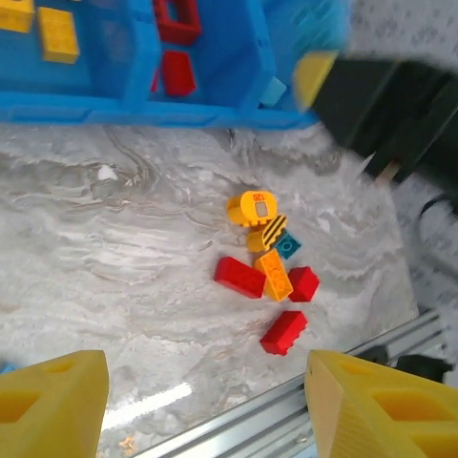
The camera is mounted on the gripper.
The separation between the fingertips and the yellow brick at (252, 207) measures 39.5 cm.
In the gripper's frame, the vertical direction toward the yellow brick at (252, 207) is down.
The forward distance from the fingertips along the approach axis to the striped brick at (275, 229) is 38.0 cm.
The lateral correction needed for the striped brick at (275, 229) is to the right.
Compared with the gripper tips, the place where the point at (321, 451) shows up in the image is lower.
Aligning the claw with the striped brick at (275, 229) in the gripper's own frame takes 9.2 cm to the right and 14.2 cm down.
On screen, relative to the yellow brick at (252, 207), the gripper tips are lower.
